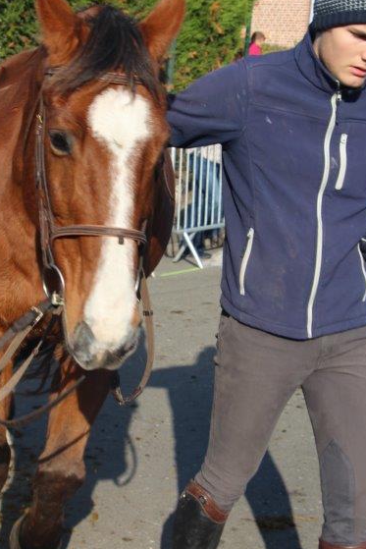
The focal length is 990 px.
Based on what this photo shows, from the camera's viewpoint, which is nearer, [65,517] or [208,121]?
[208,121]

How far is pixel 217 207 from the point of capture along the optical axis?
34.5 feet

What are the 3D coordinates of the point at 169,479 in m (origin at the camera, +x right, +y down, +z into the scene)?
(-0.07, 0.98, 4.76)

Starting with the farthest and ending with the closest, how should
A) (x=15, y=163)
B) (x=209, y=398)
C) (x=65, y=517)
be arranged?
1. (x=209, y=398)
2. (x=65, y=517)
3. (x=15, y=163)

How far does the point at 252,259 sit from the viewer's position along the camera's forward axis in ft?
9.52

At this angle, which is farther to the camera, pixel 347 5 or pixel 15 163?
pixel 15 163

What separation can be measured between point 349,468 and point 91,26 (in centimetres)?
150

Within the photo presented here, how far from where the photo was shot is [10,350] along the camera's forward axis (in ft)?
10.8

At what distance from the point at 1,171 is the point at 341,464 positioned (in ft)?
4.97

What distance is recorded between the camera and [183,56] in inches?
523

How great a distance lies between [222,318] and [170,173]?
945 millimetres

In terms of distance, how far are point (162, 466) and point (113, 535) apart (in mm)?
814

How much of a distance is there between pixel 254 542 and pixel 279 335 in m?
1.59

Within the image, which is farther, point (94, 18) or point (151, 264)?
point (151, 264)

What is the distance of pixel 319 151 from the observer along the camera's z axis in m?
2.85

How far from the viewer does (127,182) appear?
2.65m

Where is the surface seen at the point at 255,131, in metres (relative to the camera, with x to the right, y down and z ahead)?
(0.21, -0.42, 2.88)

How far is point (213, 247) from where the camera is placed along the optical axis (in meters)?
11.1

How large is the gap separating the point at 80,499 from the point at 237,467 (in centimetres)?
166

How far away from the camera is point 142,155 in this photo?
268cm

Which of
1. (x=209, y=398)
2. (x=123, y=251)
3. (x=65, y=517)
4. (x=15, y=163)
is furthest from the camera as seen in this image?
(x=209, y=398)

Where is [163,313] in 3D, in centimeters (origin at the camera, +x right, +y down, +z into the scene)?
(-16, 32, 799)

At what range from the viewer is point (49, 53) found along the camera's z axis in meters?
2.91
